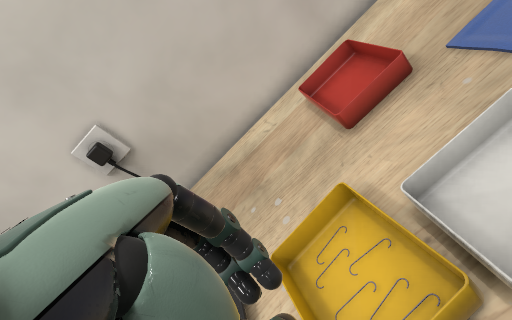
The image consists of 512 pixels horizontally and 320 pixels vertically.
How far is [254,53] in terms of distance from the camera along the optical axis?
25.09 inches

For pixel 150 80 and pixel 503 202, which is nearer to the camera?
pixel 503 202

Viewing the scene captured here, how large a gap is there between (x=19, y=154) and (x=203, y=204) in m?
0.668

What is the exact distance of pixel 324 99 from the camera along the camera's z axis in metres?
0.535

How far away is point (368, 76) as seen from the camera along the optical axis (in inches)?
19.03

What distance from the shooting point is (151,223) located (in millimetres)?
89

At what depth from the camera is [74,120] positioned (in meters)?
0.617

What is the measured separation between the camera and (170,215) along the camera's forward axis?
103mm

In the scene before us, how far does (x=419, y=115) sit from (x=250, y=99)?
0.381 m

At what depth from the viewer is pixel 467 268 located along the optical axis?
0.241 meters

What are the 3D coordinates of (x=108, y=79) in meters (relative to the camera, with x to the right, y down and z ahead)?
(-0.284, -0.155, 0.598)

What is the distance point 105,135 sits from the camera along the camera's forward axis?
0.635m

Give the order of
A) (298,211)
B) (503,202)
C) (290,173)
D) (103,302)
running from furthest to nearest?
(290,173), (298,211), (503,202), (103,302)

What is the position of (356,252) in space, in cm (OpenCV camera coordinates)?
(10.1, 9.3, 31.3)

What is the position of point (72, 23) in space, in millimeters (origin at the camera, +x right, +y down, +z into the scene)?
(-322, -240, 546)

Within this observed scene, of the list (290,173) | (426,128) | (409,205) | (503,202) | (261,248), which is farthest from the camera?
(290,173)

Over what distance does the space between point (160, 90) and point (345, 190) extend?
1.448 ft

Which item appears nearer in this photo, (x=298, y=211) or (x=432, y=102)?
(x=432, y=102)

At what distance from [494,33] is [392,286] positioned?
12.28 inches

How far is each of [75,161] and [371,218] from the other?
601 millimetres

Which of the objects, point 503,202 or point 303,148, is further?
point 303,148

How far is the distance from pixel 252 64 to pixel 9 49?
43.5 cm

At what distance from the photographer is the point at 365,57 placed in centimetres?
52.3
